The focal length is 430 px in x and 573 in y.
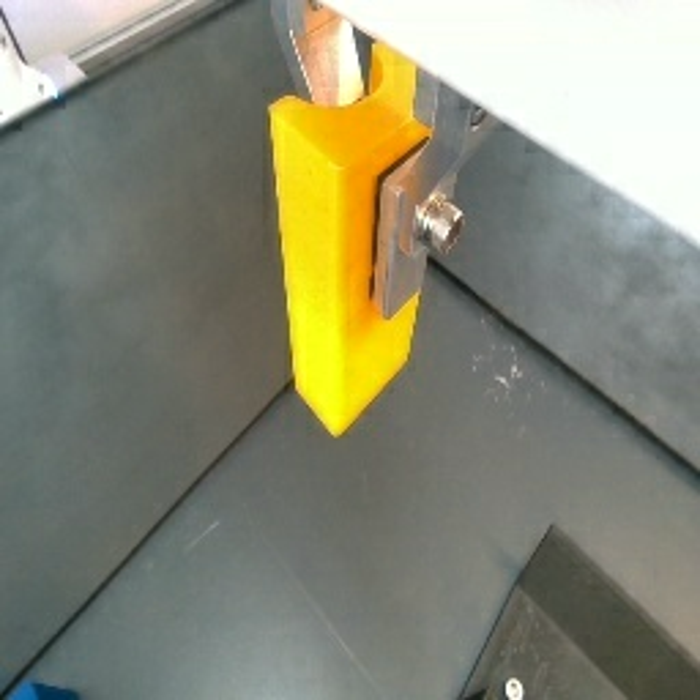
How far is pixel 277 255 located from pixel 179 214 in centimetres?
8.0

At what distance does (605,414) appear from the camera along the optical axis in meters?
0.355

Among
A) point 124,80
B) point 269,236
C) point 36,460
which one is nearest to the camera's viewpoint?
point 36,460

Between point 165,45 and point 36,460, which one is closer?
point 36,460

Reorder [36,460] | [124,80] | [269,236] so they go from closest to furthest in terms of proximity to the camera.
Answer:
[36,460]
[124,80]
[269,236]

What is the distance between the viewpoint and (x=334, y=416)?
18.3cm

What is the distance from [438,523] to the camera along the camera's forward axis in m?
0.317

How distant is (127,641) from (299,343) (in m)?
0.223

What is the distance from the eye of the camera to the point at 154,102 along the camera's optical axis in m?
0.300

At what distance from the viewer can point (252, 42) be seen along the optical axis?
0.337 metres

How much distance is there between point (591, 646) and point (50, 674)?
34.9 cm

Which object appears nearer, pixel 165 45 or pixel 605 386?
pixel 165 45

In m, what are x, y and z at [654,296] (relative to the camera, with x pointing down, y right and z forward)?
(-0.033, 0.247, 0.334)

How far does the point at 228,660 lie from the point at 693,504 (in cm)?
34.9

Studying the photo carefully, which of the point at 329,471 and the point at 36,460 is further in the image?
the point at 329,471

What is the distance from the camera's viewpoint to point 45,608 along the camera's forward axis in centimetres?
27.5

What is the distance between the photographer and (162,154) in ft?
0.998

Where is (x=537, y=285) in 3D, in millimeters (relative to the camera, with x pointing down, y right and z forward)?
(-45, 173, 377)

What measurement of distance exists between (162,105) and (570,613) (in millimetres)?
379

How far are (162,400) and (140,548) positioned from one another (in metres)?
0.083

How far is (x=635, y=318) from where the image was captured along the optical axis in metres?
0.341

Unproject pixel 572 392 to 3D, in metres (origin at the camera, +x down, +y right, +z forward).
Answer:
(0.025, 0.198, 0.365)

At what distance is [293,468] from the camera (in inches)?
13.29
